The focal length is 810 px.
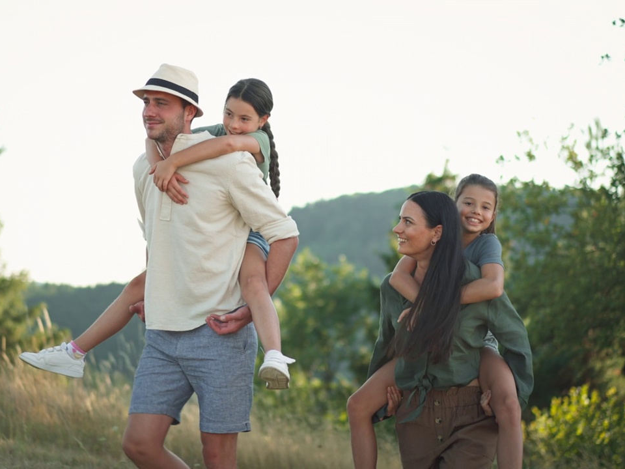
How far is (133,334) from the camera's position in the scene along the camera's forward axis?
14.4m

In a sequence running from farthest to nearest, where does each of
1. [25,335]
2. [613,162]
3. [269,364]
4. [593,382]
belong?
1. [25,335]
2. [593,382]
3. [613,162]
4. [269,364]

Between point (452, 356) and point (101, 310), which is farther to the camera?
point (101, 310)

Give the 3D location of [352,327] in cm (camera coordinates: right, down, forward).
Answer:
(240, 561, 4874)

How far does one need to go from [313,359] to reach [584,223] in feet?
107

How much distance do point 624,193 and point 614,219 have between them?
1.06 m

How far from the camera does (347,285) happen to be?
50.9 m

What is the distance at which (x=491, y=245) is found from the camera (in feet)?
12.9

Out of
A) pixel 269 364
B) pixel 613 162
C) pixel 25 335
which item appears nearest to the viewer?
pixel 269 364

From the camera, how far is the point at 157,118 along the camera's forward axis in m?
3.68

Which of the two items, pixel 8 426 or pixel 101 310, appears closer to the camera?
pixel 8 426

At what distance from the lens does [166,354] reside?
11.7 ft

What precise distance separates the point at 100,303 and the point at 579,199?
2308 centimetres

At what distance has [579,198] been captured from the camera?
15451mm

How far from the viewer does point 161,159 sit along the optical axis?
12.4 feet

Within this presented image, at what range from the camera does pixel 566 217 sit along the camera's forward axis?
1700 centimetres

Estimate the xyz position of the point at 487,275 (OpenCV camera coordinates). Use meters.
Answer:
(0.80, 0.19, 3.75)

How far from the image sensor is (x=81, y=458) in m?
5.64

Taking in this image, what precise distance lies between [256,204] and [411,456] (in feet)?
4.68

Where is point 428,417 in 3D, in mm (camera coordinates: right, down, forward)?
(543, 854, 3809)

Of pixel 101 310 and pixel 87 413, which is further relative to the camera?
pixel 101 310

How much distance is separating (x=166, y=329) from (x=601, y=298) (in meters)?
10.8

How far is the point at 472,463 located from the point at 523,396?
1.30ft
